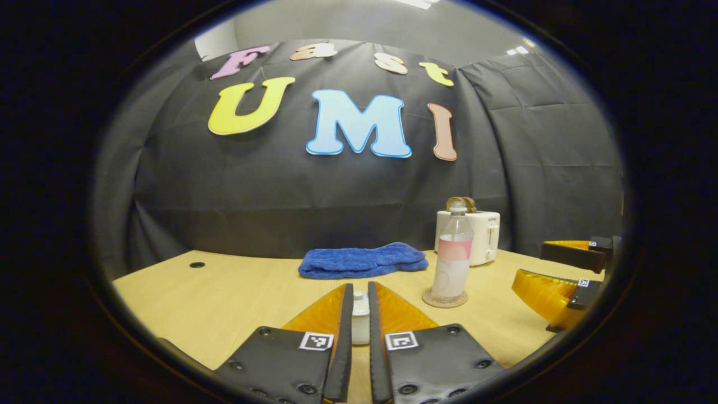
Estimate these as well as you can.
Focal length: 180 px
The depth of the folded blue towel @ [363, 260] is 19 in.
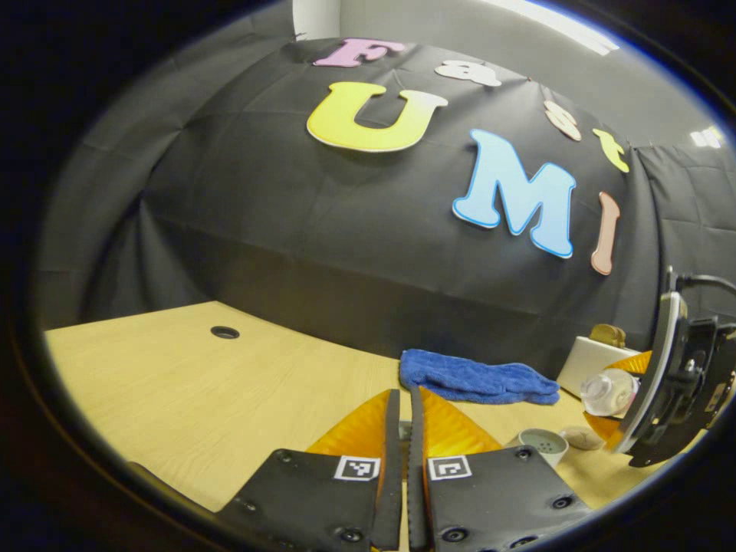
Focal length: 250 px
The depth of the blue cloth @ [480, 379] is 16 in.
